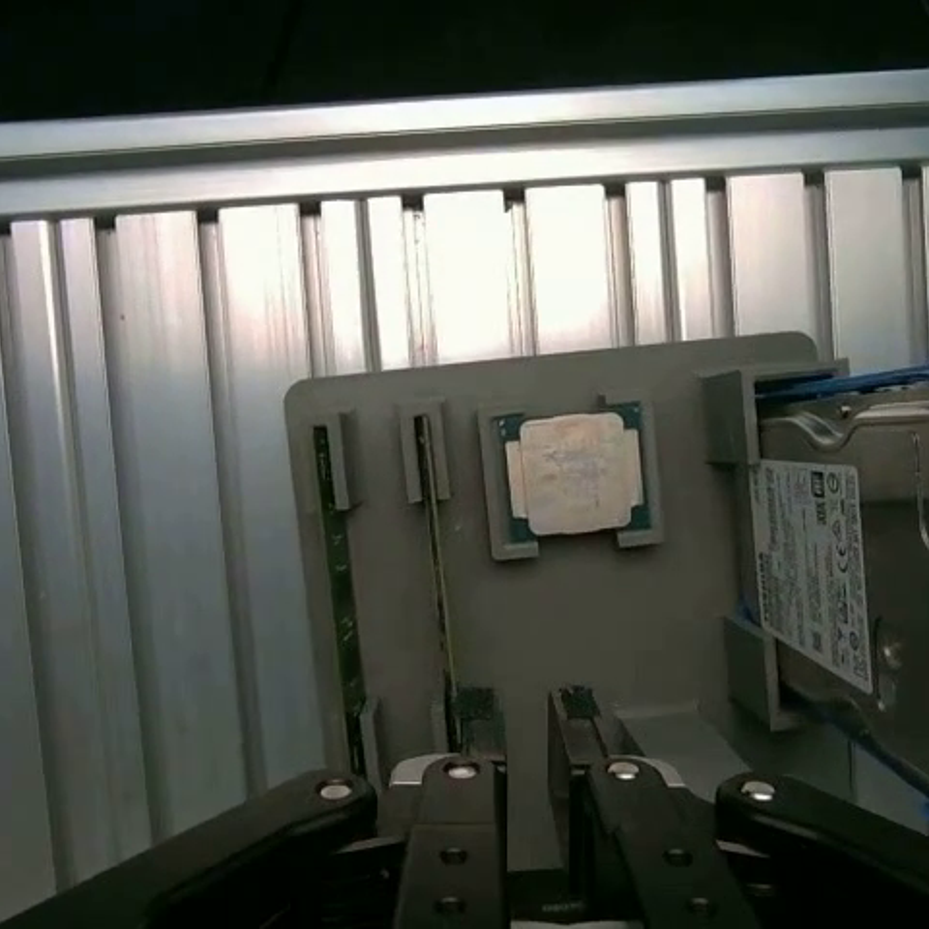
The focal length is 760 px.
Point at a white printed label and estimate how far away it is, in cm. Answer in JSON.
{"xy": [806, 504], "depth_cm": 23.1}
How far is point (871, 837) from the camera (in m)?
0.089
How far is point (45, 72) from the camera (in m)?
1.085
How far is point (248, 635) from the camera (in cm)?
30.1
